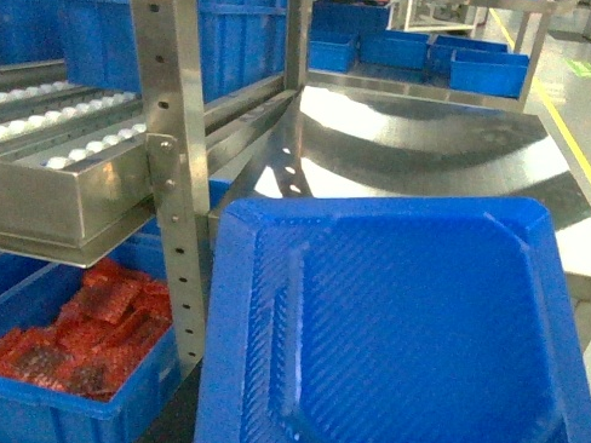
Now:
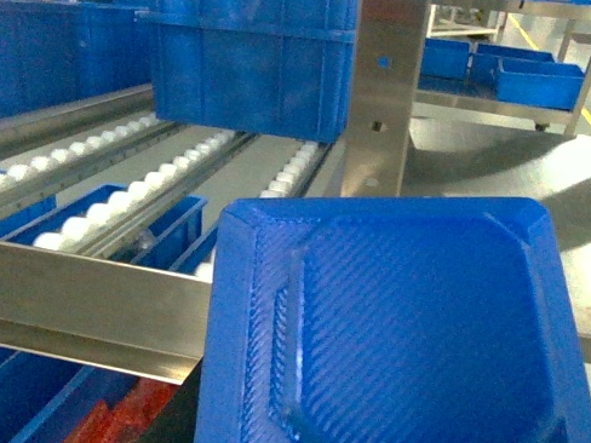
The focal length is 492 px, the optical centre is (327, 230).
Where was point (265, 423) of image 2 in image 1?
moved
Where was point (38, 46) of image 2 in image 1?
out of view
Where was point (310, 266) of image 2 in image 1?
moved
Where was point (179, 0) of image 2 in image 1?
out of view
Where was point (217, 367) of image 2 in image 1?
on the gripper
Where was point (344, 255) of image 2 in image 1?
moved
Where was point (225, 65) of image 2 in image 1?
[124, 36]
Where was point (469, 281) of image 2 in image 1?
on the gripper
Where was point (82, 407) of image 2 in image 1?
out of view
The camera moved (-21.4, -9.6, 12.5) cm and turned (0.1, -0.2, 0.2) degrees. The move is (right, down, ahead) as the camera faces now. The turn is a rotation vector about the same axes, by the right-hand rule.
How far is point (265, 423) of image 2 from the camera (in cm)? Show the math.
Same point in image 1: it moved, so can't triangulate
Depth by eye ≈ 6.3 cm
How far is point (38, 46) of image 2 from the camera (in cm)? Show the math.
Same point in image 1: out of view, so can't triangulate
Depth by eye ≈ 72.8 cm
